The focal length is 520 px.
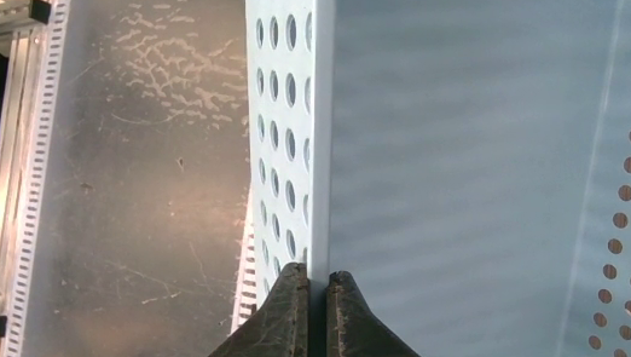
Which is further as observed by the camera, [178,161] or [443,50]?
[178,161]

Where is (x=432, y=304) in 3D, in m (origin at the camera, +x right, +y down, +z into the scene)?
(0.057, 0.061, 0.250)

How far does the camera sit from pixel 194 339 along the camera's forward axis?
520mm

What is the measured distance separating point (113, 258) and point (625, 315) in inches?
20.37

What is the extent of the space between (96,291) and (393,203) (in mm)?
490

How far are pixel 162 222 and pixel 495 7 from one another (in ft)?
1.424

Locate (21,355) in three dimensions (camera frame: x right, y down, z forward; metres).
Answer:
(-0.378, 0.227, 0.663)

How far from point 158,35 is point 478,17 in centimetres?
46.7

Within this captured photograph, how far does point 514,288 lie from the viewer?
10.61 inches

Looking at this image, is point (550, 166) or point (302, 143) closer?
point (302, 143)

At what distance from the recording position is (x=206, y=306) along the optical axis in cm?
51.7

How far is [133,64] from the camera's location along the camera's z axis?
624 millimetres

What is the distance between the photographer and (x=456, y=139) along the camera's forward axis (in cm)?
23.2

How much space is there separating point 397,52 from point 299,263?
0.357ft

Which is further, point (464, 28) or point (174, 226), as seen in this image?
point (174, 226)

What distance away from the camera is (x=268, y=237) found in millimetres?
178

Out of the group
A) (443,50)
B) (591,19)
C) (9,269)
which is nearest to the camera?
(443,50)

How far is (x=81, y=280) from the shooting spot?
62.1 cm

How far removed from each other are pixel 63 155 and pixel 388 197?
567 mm

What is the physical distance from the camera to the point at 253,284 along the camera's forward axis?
1.605 ft

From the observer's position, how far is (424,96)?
22.1cm

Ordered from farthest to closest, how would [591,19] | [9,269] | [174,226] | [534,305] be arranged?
1. [9,269]
2. [174,226]
3. [534,305]
4. [591,19]

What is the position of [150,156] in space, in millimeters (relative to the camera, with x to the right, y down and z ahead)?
(-182, -23, 587)
